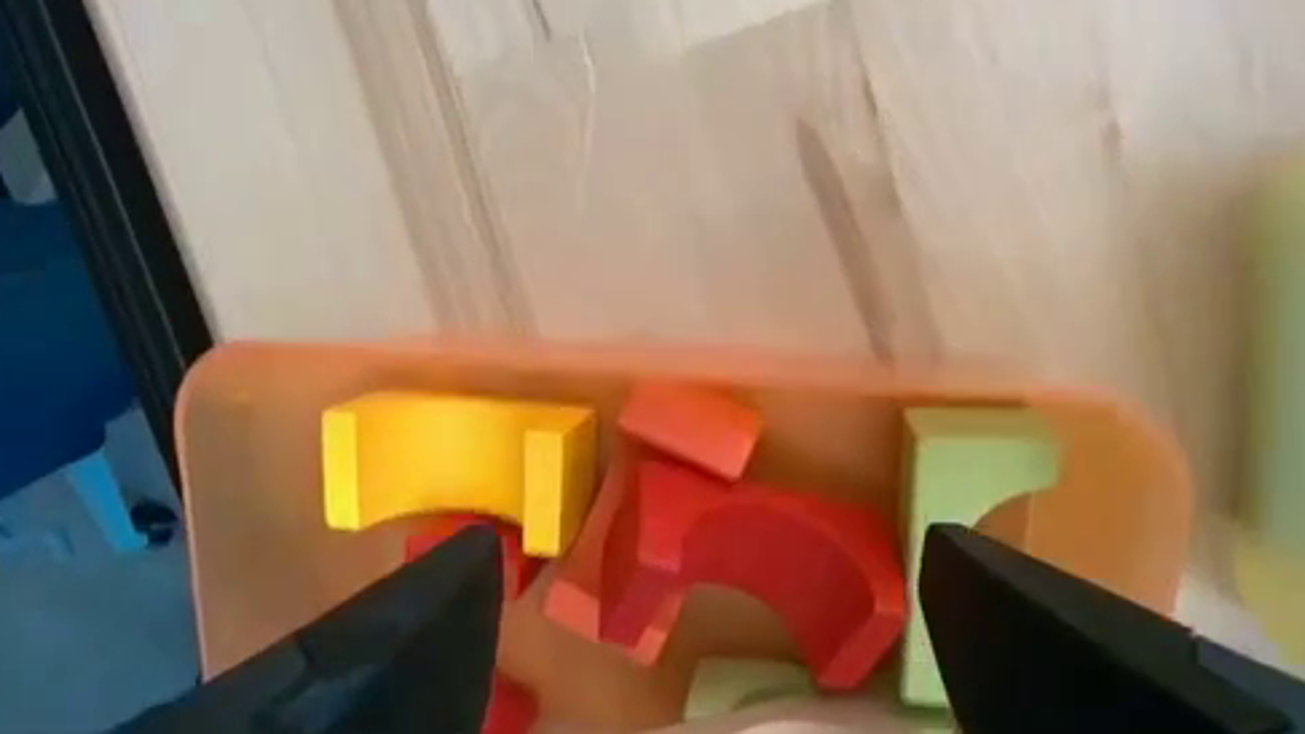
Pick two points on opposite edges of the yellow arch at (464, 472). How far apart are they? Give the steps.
True size: about 6.2 cm
Edge pixels: (322, 460), (592, 483)
Apparent size = sqrt((592 - 322)^2 + (483 - 460)^2) = 271 px
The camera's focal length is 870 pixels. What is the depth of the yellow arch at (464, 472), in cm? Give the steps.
Depth = focal length * true size / apparent size = 870 * 6.2 / 271 = 19.9 cm
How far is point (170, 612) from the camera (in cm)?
125.0
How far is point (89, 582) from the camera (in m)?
1.273
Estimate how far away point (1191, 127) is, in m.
0.182
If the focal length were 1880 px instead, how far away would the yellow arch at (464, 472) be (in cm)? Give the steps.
Depth = focal length * true size / apparent size = 1880 * 6.2 / 271 = 43.0 cm
